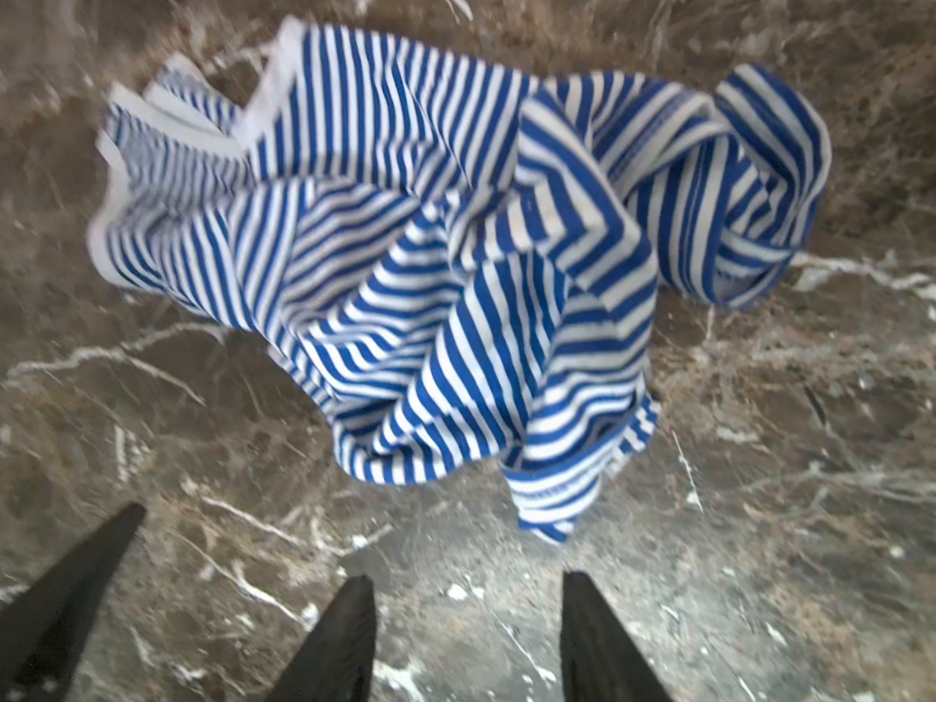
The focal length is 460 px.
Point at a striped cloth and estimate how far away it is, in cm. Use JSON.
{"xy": [433, 214], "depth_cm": 15.4}
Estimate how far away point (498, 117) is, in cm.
21.7
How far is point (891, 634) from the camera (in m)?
0.182
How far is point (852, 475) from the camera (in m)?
0.186
